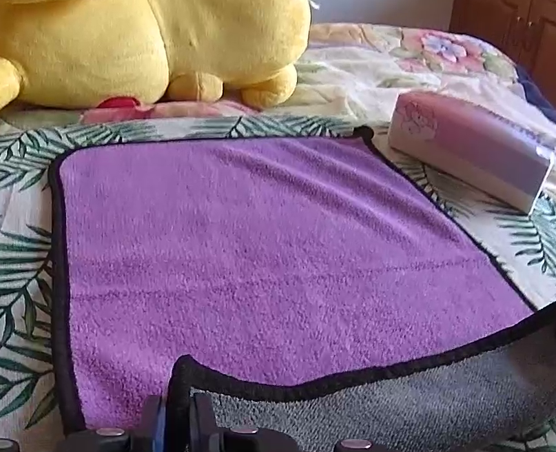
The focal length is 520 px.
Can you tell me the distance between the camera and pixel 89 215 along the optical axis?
0.993 ft

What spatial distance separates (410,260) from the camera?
0.318 metres

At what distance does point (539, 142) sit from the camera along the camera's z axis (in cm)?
42.8

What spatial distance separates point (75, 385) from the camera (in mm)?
191

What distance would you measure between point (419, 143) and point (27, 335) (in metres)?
0.374

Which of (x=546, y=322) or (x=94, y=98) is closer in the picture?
(x=546, y=322)

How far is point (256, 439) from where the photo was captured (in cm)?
9.5

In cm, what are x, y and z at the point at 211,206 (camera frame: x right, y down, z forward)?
(-4.3, -1.3, 33.3)

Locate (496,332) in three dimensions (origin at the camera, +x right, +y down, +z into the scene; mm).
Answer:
(129, 57, 276)

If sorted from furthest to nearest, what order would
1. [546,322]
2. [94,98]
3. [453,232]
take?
[94,98] → [453,232] → [546,322]

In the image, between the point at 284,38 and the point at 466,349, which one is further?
the point at 284,38

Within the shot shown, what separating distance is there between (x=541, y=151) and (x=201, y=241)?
312 mm

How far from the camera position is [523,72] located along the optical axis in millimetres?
966

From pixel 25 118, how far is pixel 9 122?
0.019 meters

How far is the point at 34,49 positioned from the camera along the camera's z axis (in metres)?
0.436

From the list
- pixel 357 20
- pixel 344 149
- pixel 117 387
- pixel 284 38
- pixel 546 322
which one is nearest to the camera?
pixel 117 387

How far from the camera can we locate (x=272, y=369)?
224 mm

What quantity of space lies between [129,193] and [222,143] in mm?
112

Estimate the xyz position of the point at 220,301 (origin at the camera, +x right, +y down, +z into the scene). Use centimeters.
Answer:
(-2.9, 3.8, 25.7)

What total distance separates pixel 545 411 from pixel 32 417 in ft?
0.769

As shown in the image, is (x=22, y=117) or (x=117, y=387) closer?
(x=117, y=387)

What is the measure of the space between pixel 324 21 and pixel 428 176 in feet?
4.473

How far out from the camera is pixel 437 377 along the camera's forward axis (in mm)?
228
